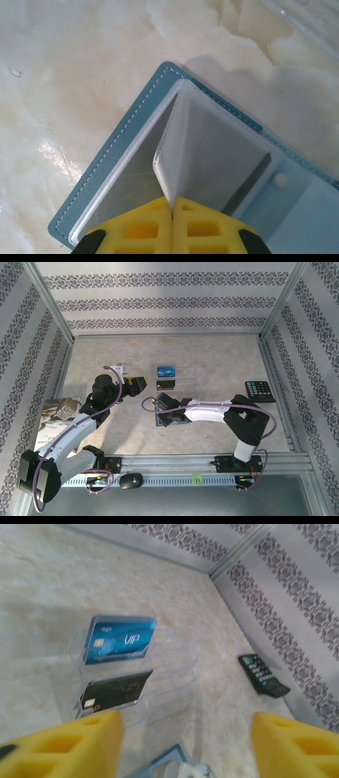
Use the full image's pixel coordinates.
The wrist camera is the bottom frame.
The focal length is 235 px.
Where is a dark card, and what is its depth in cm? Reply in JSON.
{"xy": [114, 692], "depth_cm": 27.2}
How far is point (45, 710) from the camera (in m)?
0.27
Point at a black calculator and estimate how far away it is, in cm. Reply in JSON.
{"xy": [263, 676], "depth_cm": 63.2}
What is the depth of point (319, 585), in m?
0.69
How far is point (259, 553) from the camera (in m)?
0.81
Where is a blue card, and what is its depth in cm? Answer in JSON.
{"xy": [120, 638], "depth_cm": 27.1}
